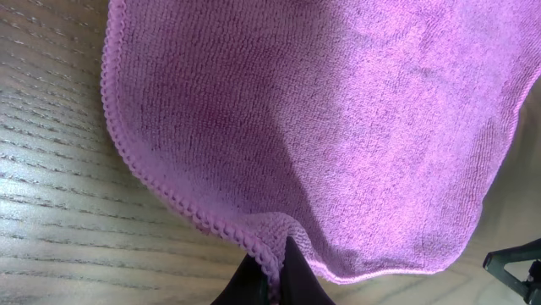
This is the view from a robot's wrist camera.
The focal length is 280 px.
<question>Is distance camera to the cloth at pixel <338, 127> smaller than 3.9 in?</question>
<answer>no</answer>
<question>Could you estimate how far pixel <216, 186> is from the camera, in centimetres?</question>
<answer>About 13.2 cm from the camera.</answer>
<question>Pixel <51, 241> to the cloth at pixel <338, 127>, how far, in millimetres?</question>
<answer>It's about 142 mm.</answer>
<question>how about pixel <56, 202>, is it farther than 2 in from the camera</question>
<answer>yes</answer>
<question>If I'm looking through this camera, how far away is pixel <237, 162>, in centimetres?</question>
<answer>Close to 13.5 cm.</answer>
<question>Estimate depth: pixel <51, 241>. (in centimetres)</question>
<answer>It's roughly 10.7 cm from the lens.</answer>
